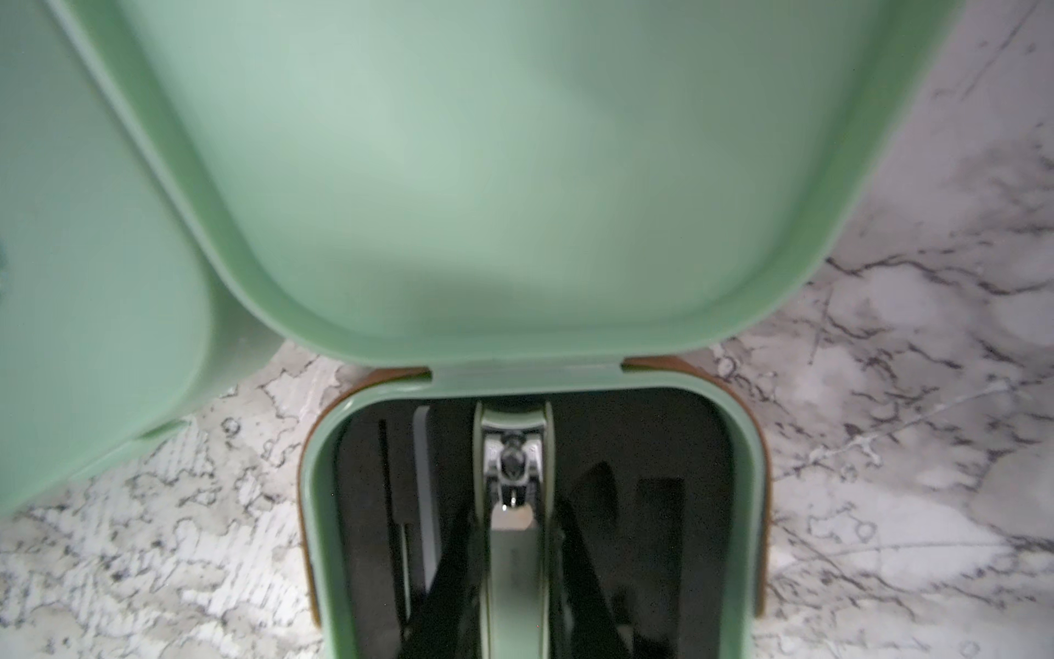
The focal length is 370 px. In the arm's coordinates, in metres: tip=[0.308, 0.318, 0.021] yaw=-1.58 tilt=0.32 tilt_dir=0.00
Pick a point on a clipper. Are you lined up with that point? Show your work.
Clipper: at (517, 564)
Spot straight below the gripper: (517, 531)
Offset right in the picture ~ 0.000 m
Offset up in the picture ~ -0.001 m
Picture right, in the arm's axes = (cos(yaw), sin(yaw)) = (cos(-1.58), sin(-1.58)) = (-0.009, -1.000)
Picture up, in the arm's axes = (-sin(yaw), cos(yaw)) = (1.000, -0.009)
Move = offset right * picture right + offset up * picture up = 0.000 * (-0.009, -1.000) + (-0.001) * (1.000, -0.009) = (-0.001, 0.000) m
Target = tip + move = (0.308, 0.318) + (-0.001, 0.000) = (0.307, 0.318) m
Distance to move = sqrt((-0.001)**2 + 0.000**2) = 0.001 m
Lined up (within 0.02 m)? 0.001 < 0.02, so yes
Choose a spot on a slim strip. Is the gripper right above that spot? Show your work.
Slim strip: at (424, 484)
Spot straight below the gripper: (517, 531)
Offset right in the picture ~ -0.024 m
Offset up in the picture ~ 0.011 m
Picture right, in the arm's axes = (cos(yaw), sin(yaw)) = (cos(-1.58), sin(-1.58)) = (-0.009, -1.000)
Picture up, in the arm's axes = (-sin(yaw), cos(yaw)) = (1.000, -0.009)
Move = offset right * picture right + offset up * picture up = -0.024 * (-0.009, -1.000) + 0.011 * (1.000, -0.009) = (0.011, 0.024) m
Target = tip + move = (0.308, 0.318) + (0.011, 0.024) = (0.319, 0.342) m
Distance to move = sqrt(0.011**2 + 0.024**2) = 0.026 m
Lined up (within 0.02 m)? 0.026 >= 0.02, so no
